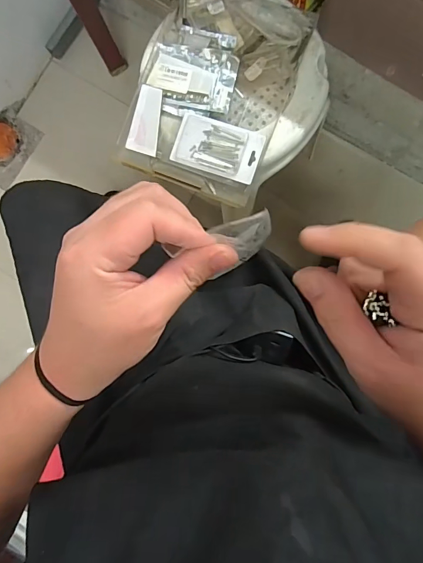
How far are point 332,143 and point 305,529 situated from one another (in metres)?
1.026

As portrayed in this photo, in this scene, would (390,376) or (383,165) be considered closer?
(390,376)

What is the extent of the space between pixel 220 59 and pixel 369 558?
647 millimetres

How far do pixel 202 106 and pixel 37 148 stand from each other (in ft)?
2.349

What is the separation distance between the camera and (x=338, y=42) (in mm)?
1023

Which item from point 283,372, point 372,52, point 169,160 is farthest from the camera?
point 372,52

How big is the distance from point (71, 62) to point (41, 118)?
0.183m

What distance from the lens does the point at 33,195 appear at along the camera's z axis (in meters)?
0.546

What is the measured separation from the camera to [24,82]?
1.069 meters

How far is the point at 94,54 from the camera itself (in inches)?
42.10

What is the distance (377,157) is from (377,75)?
0.722 ft

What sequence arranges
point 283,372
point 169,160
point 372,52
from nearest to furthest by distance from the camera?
point 283,372, point 169,160, point 372,52

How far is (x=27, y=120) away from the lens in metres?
1.100

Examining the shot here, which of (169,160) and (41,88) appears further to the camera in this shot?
(41,88)

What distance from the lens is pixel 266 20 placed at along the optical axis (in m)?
0.600

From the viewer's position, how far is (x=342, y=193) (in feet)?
3.545

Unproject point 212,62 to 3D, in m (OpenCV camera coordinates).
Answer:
(0.000, -0.357, 0.607)

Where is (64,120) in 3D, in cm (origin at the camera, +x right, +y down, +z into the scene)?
(-44.4, -48.7, 111.7)

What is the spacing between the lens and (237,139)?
23.88 inches

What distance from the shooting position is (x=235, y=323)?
0.473 m

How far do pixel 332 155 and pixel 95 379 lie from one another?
98.2 cm

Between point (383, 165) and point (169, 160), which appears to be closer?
point (169, 160)

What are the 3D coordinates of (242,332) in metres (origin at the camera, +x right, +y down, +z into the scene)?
(0.035, 0.057, 0.441)
